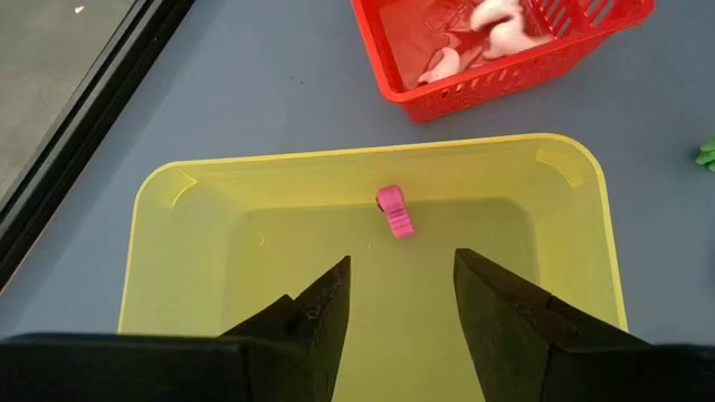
Question: Estimate how far from the lens the yellow square plastic bin at (168, 212) is. In cm, please. Tell me briefly.
Answer: Close to 17.0 centimetres.

Question: i need the depth for point (666, 76)
In cm, please. Tell me briefly.
Answer: Approximately 19.1 centimetres.

Question: which is nearer, point (269, 32) or point (163, 188)
Tell me briefly.
Answer: Point (163, 188), it seems.

